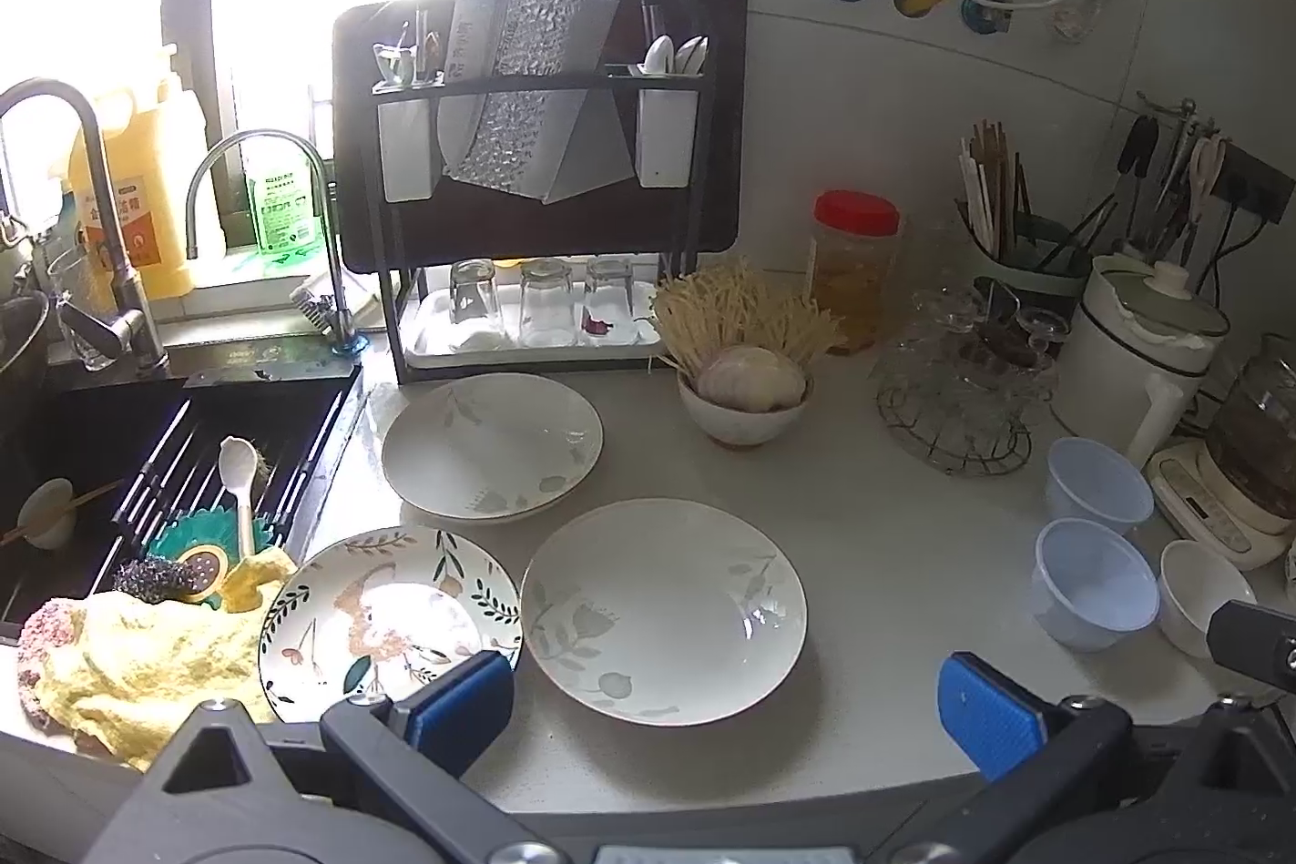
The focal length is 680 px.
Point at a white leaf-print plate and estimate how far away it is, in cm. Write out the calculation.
Location: (665, 613)
Endpoints: (522, 612), (806, 612)
Apparent span = 806 - 522 = 284 px
True span ≈ 18.5 cm
Depth = focal length · true span / apparent span = 680 · 18.5 / 284 = 44.3 cm
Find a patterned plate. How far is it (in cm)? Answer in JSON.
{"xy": [387, 609], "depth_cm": 43.1}
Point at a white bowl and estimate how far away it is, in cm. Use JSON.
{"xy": [1196, 580], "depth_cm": 53.2}
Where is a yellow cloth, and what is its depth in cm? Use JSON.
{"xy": [169, 650], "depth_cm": 35.6}
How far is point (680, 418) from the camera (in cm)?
63.4
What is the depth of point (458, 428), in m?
0.572
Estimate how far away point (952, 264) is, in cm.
71.6
